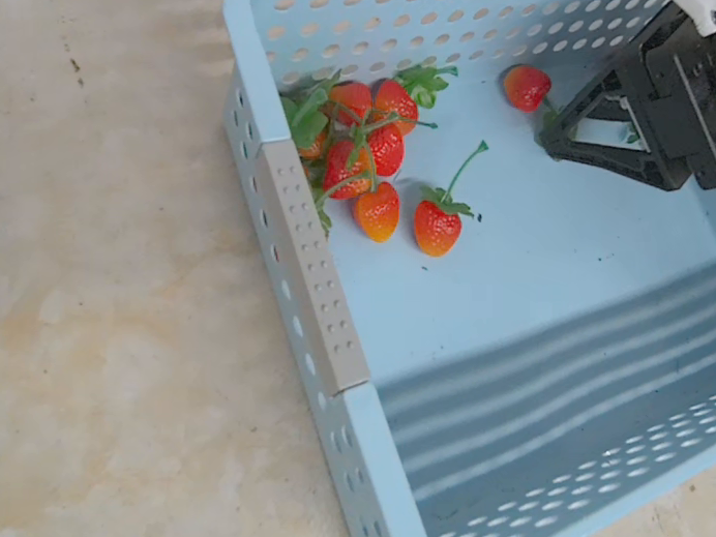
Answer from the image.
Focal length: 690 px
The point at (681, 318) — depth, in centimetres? ~36.8 centimetres
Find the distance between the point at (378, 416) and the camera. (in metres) ~0.212 metres
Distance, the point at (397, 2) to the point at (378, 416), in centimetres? ~16.1 centimetres
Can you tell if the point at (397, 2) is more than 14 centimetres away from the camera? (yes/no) Yes
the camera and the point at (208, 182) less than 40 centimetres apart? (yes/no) Yes
